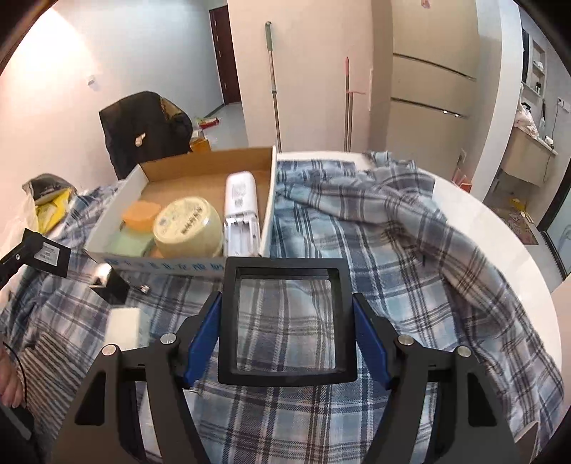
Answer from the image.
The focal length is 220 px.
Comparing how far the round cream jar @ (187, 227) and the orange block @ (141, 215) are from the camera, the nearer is the round cream jar.
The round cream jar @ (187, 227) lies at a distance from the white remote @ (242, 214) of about 68 mm.
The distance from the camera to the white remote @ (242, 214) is 241 mm.
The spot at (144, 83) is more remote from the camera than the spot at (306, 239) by 1357 mm.
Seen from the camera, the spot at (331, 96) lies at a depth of 1253 mm.
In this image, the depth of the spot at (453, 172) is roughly 1039 mm.
